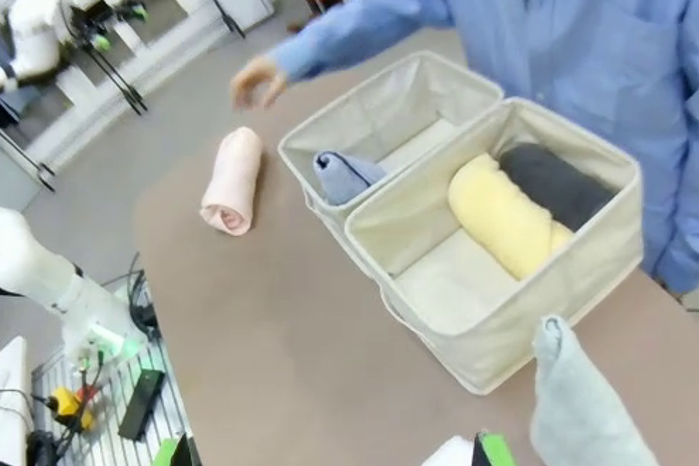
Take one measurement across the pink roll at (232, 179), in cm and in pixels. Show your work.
True span ~ 7.7 cm
Opposite edges: (212, 177), (254, 183)
Span in the image = sqrt((254 - 212)**2 + (183 - 177)**2) = 42 px
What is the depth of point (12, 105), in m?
3.619
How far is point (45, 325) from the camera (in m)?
2.831
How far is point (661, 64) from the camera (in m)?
0.401
